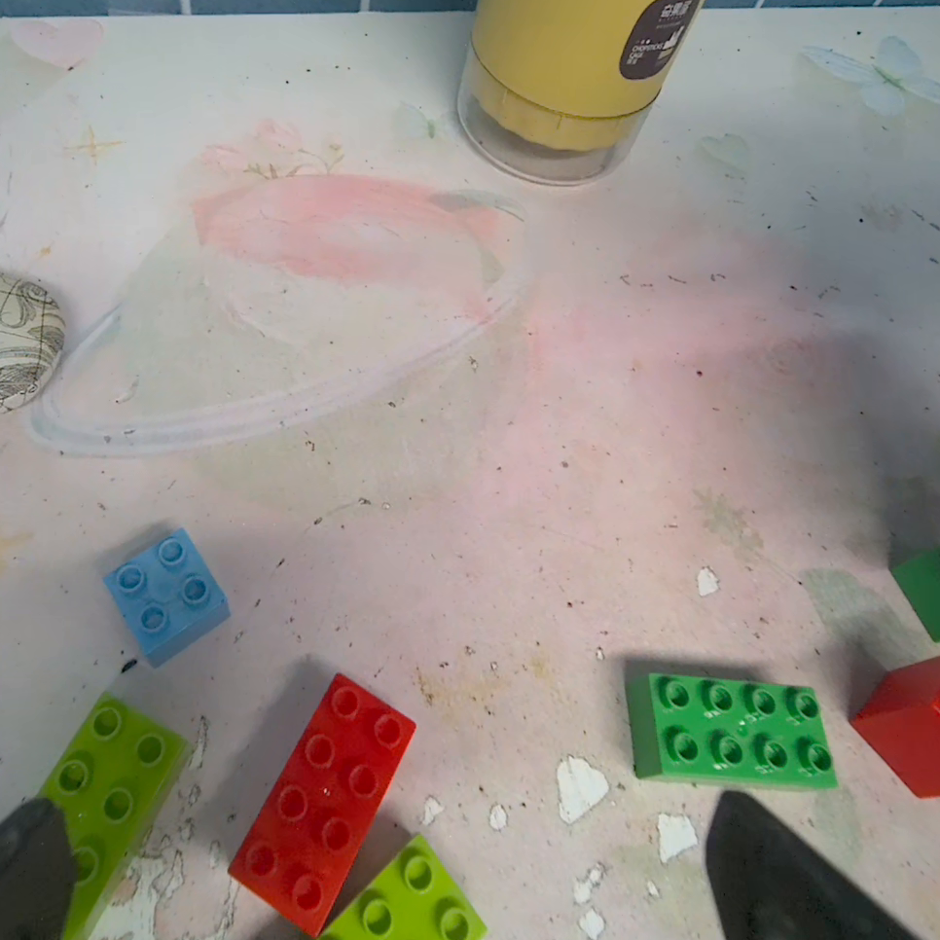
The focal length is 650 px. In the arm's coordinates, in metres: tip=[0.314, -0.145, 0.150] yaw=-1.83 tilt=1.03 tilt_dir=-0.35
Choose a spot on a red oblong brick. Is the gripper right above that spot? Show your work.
Red oblong brick: pixel (324, 802)
Spot straight below the gripper: (329, 834)
Offset right in the picture ≈ -0.001 m
Offset up in the picture ≈ 0.009 m
Picture right, in the arm's axes = (cos(yaw), sin(yaw)) = (cos(-1.83), sin(-1.83)) = (-0.256, -0.967)
Picture up, in the arm's axes = (-sin(yaw), cos(yaw)) = (0.967, -0.256)
Move = offset right · picture right + offset up · picture up = -0.001 · (-0.256, -0.967) + 0.009 · (0.967, -0.256) = (0.009, -0.001) m
New position = tip + move = (0.314, -0.145) + (0.009, -0.001) = (0.323, -0.146) m
Length of the move = √(0.009² + (-0.001)²) = 0.009 m
Lined up (within 0.02 m)? 0.009 < 0.02, so yes
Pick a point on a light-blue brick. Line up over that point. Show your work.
Light-blue brick: pixel (164, 596)
Spot straight below the gripper: (329, 834)
Offset right in the picture ≈ -0.060 m
Offset up in the picture ≈ 0.068 m
Picture right, in the arm's axes = (cos(yaw), sin(yaw)) = (cos(-1.83), sin(-1.83)) = (-0.256, -0.967)
Picture up, in the arm's axes = (-sin(yaw), cos(yaw)) = (0.967, -0.256)
Move = offset right · picture right + offset up · picture up = -0.060 · (-0.256, -0.967) + 0.068 · (0.967, -0.256) = (0.081, 0.041) m
New position = tip + move = (0.314, -0.145) + (0.081, 0.041) = (0.395, -0.104) m
Length of the move = √(0.081² + 0.041²) = 0.091 m
Lined up already (within 0.02 m)? 0.091 ≥ 0.02, so no
